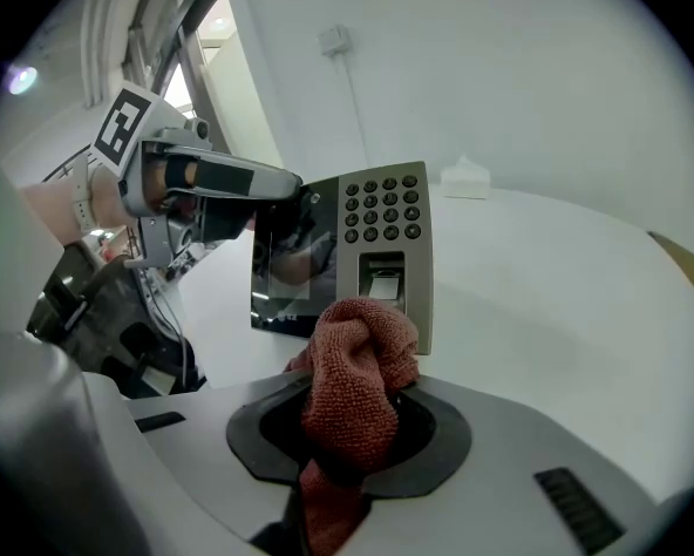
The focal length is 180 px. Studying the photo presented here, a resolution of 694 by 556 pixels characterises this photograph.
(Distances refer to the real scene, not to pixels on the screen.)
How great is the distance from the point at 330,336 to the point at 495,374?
14.0cm

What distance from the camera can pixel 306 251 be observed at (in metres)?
0.14

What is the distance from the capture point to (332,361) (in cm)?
7.0

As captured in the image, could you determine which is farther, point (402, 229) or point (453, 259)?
point (453, 259)

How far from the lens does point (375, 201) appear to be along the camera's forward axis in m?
0.11

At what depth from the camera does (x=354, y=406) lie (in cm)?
5.9

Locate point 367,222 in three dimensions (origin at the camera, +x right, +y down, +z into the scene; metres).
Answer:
(0.014, -0.037, 0.114)

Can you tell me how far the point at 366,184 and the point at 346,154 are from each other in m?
0.59

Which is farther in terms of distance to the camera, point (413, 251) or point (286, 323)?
point (286, 323)

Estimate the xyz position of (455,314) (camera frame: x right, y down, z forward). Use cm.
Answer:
(10.4, 3.5, 15.2)

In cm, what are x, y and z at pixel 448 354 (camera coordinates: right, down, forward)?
(8.6, 6.6, 13.2)

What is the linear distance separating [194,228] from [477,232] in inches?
13.86

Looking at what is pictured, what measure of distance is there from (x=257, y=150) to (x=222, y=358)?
1.50 metres

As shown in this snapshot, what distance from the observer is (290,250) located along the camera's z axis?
0.14 meters

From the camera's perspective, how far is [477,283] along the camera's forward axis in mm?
163

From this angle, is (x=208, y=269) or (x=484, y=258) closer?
(x=484, y=258)

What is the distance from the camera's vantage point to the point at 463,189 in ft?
1.00

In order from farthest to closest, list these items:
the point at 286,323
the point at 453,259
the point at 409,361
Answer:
the point at 453,259 → the point at 286,323 → the point at 409,361

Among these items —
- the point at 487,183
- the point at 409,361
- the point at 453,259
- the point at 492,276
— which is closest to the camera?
the point at 409,361

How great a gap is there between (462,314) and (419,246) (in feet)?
0.32

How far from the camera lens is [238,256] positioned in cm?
42.0

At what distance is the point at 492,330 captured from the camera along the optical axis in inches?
5.09

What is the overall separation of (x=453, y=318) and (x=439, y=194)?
1.103 ft
